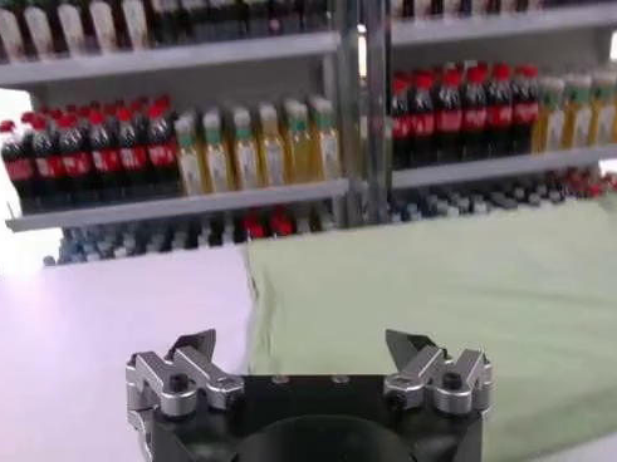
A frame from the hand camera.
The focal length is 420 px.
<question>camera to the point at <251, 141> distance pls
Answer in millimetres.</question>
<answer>about 1062 millimetres</answer>
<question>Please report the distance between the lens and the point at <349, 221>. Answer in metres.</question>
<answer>about 1.135 metres</answer>
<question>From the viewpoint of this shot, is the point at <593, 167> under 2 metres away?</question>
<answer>yes</answer>
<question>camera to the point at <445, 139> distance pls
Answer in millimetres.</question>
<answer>about 1146 millimetres</answer>
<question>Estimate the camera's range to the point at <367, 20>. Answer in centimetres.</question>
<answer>about 90.6 centimetres</answer>
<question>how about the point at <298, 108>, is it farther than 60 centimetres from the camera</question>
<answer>yes</answer>
